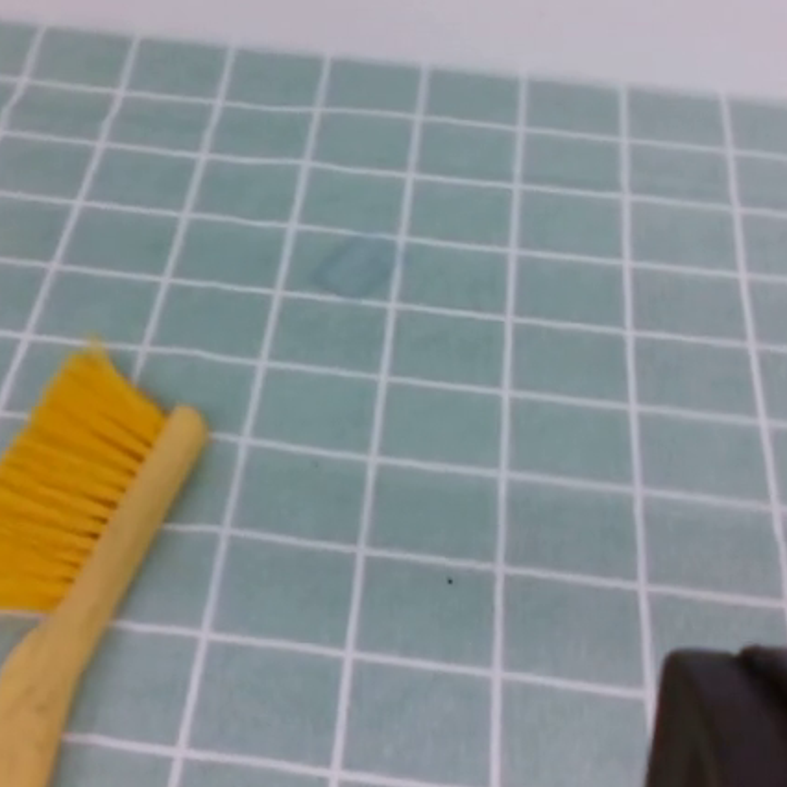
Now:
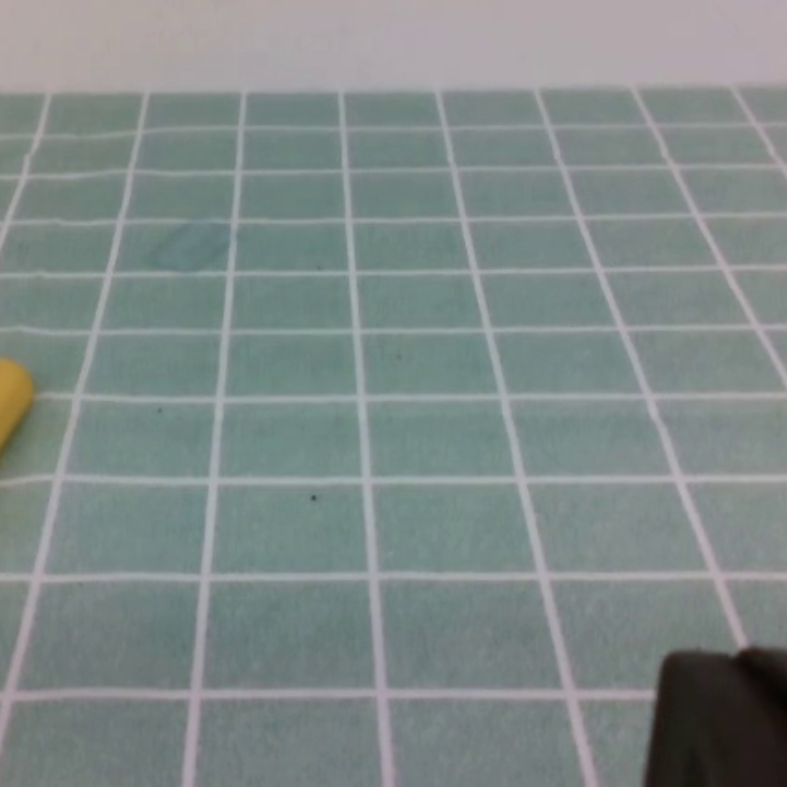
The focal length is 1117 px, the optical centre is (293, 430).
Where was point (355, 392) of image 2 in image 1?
[498, 465]
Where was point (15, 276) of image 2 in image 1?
[192, 283]
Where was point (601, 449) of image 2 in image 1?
[721, 565]
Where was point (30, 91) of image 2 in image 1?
[214, 42]
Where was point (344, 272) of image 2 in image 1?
[502, 317]
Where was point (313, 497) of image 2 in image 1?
[449, 581]
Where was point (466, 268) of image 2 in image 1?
[621, 327]
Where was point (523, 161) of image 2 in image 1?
[697, 194]
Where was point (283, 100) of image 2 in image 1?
[462, 81]
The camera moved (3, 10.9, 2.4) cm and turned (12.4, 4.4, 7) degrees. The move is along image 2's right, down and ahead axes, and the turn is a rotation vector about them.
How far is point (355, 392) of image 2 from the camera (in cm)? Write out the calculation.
In image 1: (498, 465)
Lens distortion: small
Corrected for the turn = (498, 465) rotated by (-12.4, -4.4, -7) degrees = (433, 689)
Disparity in y = 689 - 392 = 297 px
Pixels from centre = 689 - 430 = 259 px
Depth = (focal length × move down - pixels from centre × move ahead) / disparity = (1117 × 10.9 - 259 × 2.4) / 297 = (12175.3 - 621.6) / 297 = 11553.7 / 297 = 38.9 cm
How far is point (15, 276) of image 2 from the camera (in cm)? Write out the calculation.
In image 1: (192, 283)
Lens distortion: small
Corrected for the turn = (192, 283) rotated by (-12.4, -4.4, -7) degrees = (103, 544)
Disparity in y = 544 - 276 = 268 px
Pixels from centre = 544 - 430 = 114 px
Depth = (focal length × move down - pixels from centre × move ahead) / disparity = (1117 × 10.9 - 114 × 2.4) / 268 = (12175.3 - 273.6) / 268 = 11901.7 / 268 = 44.4 cm
